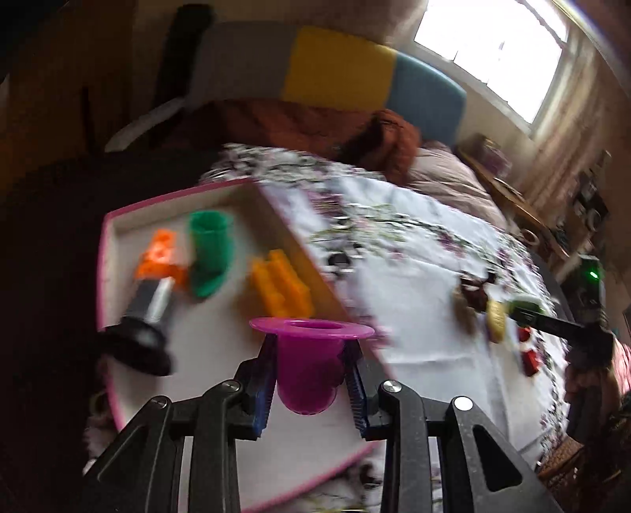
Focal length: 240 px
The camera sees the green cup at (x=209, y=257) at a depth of 0.191 meters.
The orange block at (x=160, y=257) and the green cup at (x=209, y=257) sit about 0.050 meters from each other.
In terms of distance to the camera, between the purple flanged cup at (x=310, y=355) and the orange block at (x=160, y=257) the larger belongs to the orange block.
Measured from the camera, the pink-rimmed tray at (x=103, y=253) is 0.169 meters away.
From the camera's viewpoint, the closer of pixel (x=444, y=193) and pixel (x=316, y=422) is pixel (x=316, y=422).
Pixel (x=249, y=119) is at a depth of 0.551 meters.
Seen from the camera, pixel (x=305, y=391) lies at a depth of 0.095 meters.
